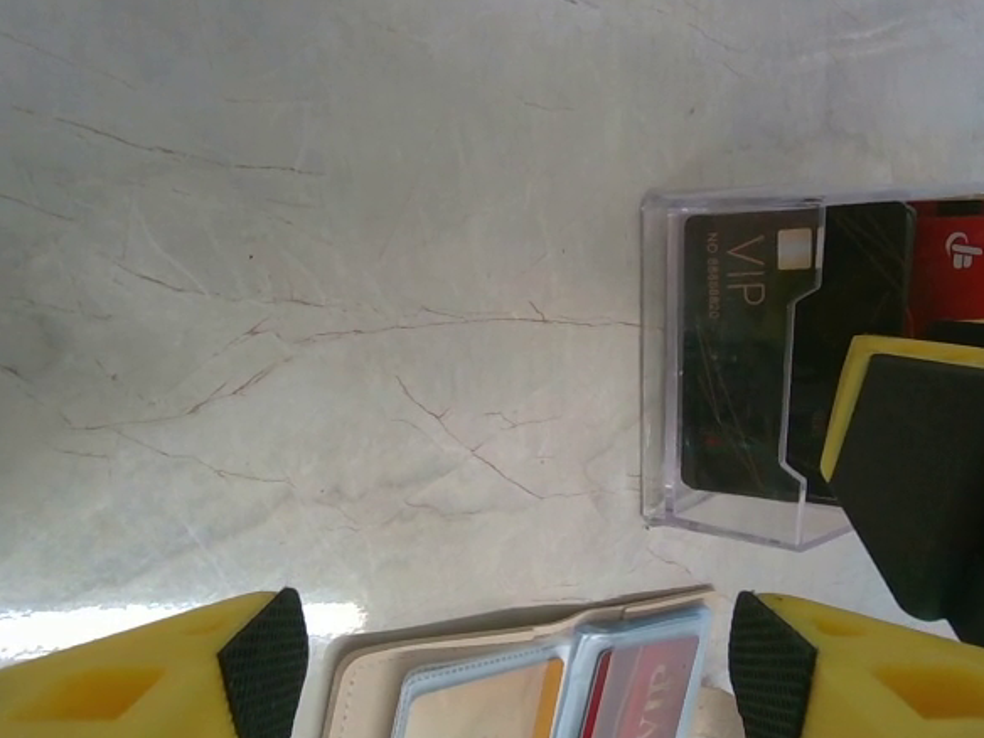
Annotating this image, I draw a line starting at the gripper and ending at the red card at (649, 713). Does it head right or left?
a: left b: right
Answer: b
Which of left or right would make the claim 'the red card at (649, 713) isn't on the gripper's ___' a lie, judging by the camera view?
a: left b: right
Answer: b
